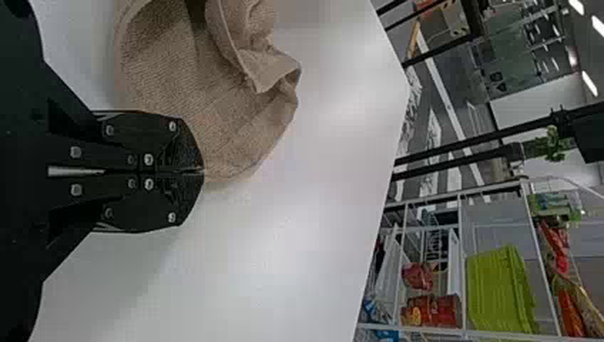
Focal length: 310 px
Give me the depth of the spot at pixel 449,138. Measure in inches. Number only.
190.1
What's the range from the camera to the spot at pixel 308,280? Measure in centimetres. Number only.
29.9
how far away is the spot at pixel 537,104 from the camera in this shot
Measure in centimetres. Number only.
960.3
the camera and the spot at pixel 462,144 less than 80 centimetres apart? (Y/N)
N
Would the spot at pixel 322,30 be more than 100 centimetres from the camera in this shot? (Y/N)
N
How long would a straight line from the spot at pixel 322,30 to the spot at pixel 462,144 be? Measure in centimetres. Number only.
164.1
